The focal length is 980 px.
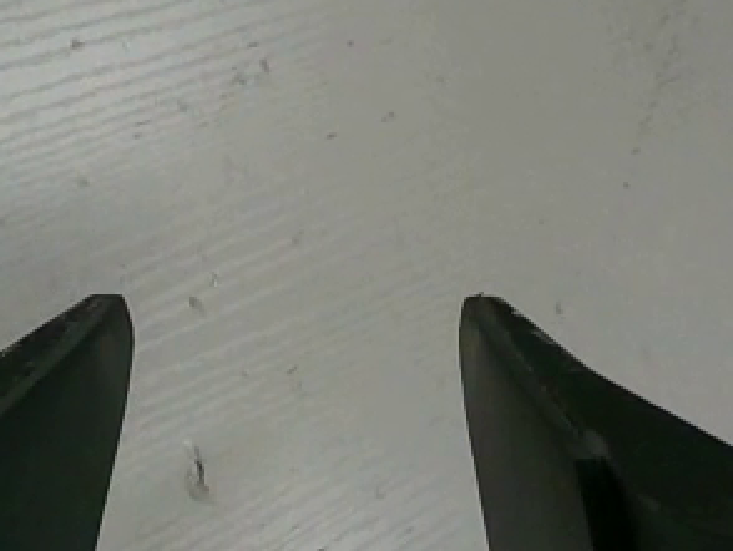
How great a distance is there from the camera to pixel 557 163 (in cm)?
26.9

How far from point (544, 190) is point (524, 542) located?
16.8cm

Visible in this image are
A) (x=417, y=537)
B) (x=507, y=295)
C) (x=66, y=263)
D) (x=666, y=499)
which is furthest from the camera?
(x=507, y=295)

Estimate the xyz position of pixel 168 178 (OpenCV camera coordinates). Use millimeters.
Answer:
(-43, -21, 206)

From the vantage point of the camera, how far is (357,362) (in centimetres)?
22.8

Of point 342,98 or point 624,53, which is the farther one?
point 624,53

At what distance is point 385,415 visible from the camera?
0.758 feet

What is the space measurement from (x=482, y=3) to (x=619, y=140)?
59mm

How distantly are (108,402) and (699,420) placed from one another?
203 mm

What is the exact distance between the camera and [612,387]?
10.5 centimetres

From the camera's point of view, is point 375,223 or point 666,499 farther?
point 375,223

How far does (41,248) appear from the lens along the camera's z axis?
0.19 meters

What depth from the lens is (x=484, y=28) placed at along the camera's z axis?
10.20 inches

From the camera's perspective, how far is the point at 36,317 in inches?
7.43

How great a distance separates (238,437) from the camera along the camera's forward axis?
0.21 m

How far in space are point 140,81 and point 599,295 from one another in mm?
140

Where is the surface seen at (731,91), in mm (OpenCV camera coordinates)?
(118, -60, 315)

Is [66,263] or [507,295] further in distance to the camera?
[507,295]

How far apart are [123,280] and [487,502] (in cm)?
9.7

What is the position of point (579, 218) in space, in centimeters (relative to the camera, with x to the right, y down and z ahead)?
(5.9, -1.6, 27.2)

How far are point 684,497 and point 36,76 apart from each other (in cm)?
15.9

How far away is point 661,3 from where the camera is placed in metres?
0.30

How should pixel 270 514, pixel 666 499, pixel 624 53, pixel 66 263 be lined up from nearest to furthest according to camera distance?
pixel 666 499, pixel 66 263, pixel 270 514, pixel 624 53
